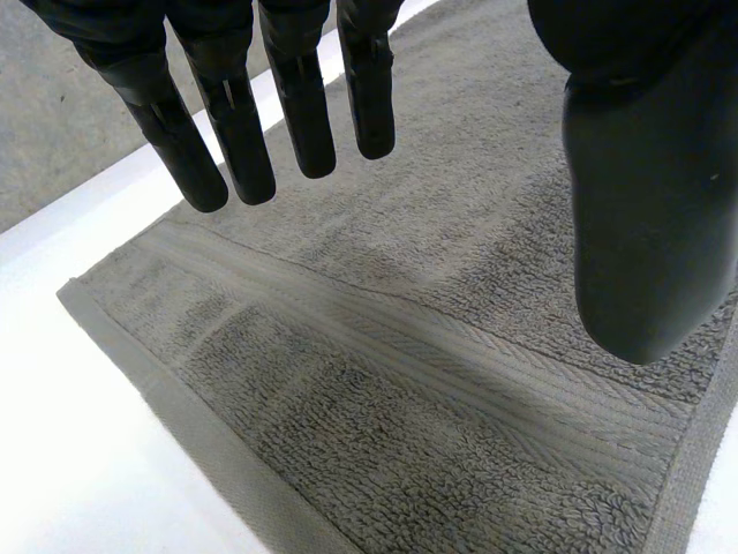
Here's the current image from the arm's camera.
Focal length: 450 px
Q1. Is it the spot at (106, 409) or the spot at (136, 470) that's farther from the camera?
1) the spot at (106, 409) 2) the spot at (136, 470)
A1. 1

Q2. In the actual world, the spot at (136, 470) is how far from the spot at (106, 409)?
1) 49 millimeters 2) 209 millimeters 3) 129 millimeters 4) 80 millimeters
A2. 1

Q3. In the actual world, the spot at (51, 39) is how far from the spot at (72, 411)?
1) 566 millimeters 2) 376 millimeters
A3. 1

